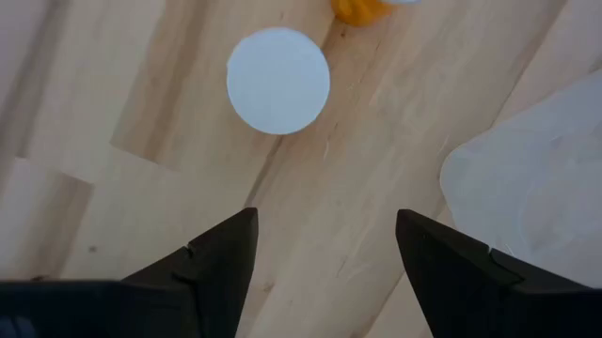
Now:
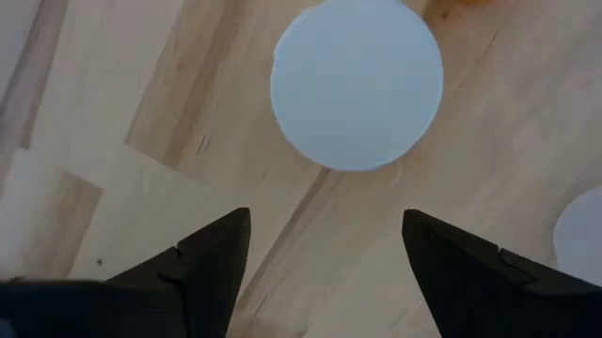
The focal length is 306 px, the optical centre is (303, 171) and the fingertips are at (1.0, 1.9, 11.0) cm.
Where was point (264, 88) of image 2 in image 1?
[223, 91]
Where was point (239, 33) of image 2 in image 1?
[198, 54]
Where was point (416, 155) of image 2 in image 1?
[338, 136]
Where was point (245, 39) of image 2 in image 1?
[204, 58]
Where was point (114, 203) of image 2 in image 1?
[104, 196]
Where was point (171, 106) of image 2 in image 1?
[148, 112]
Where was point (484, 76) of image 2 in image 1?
[376, 74]
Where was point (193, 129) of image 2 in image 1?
[167, 128]
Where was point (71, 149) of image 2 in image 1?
[64, 154]
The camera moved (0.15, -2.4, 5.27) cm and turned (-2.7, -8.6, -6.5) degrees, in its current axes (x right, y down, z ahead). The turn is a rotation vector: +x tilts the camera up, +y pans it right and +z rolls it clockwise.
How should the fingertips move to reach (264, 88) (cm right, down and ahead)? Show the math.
Same point in image 1: (223, 91)
Lens distortion: small, but the shift is too small to rely on once the turn is undone
Depth ~ 14.6 cm
Right of the camera = (x - centre x) * depth / focal length = (264 - 303) * 14.6 / 306 = -1.9 cm
Down from the camera = (y - centre y) * depth / focal length = (88 - 171) * 14.6 / 306 = -4.0 cm
Offset = (right, down, depth) - fingertips = (-1.9, -4.0, 14.6) - (1.0, 1.9, 11.0) = (-2.9, -5.9, 3.6) cm
Is that point where the fingertips would close? no
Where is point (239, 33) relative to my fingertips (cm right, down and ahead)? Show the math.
Same point in image 1: (198, 54)
Lens distortion: small
Without the rotation = (198, 54) rotated by (2.7, 8.6, 6.5) degrees = (260, 33)
Disparity in x = 260 - 239 = 21 px
Pixels from centre = 260 - 303 = -43 px
Depth = (focal length * move right - pixels from centre * move ahead) / disparity = (306 * 0.15 - (-43) * 5.27) / 21 = (45.9 - (-226.61)) / 21 = 272.51 / 21 = 13.0 cm
Right of the camera = (x - centre x) * depth / focal length = (239 - 303) * 13.0 / 306 = -2.7 cm
Down from the camera = (y - centre y) * depth / focal length = (33 - 171) * 13.0 / 306 = -5.9 cm
Offset = (right, down, depth) - fingertips = (-2.7, -5.9, 13.0) - (1.0, 1.9, 11.0) = (-3.7, -7.8, 2.0) cm
Is that point where the fingertips would close? no
